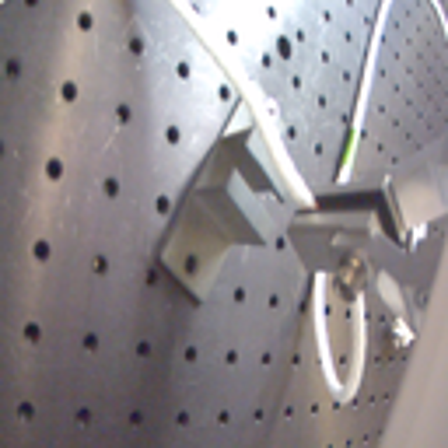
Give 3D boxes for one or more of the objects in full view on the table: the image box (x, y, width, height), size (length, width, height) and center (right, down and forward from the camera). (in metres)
- gray metal bracket: [161, 105, 119, 196]; [0.070, 0.029, 0.028]; [0.004, -0.008, 0.164] m

